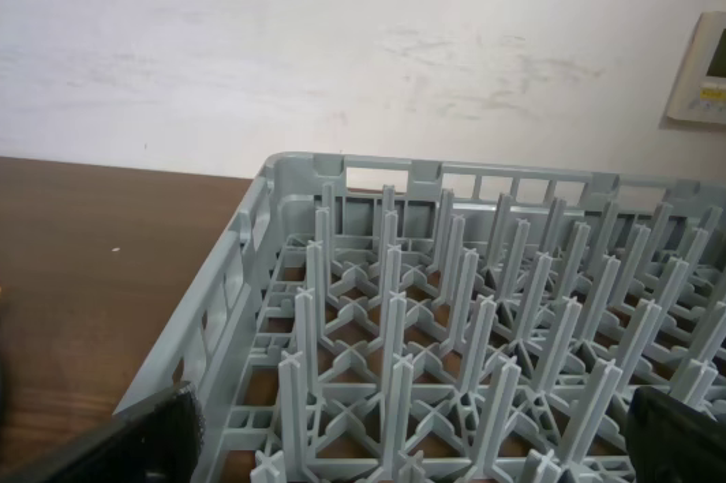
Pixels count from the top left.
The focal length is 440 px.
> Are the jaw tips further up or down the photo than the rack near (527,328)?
down
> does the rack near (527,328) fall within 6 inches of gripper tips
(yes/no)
no
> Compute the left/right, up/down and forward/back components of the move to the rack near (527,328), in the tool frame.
right: 3.6 inches, then down: 5.4 inches, then forward: 8.8 inches
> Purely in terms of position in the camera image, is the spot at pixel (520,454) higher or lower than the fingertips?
lower
